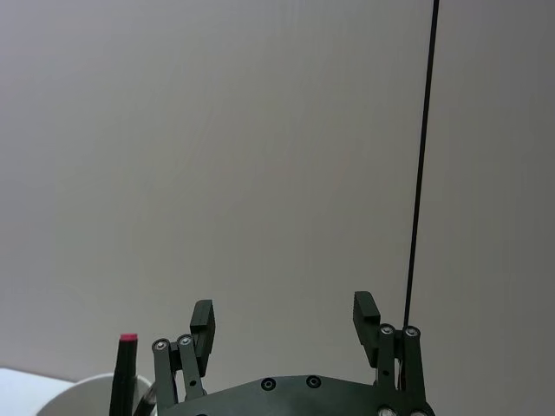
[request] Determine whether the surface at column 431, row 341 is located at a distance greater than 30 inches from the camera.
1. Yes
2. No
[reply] 2.
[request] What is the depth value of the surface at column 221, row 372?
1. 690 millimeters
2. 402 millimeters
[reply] 2.
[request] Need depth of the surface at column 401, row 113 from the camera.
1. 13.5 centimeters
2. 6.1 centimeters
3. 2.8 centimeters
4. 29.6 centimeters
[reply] 4.
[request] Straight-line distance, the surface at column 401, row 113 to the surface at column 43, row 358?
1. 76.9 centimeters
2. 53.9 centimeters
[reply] 2.
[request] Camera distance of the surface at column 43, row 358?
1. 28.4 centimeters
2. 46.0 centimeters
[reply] 2.
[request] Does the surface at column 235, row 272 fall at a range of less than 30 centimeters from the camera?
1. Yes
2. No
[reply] 2.
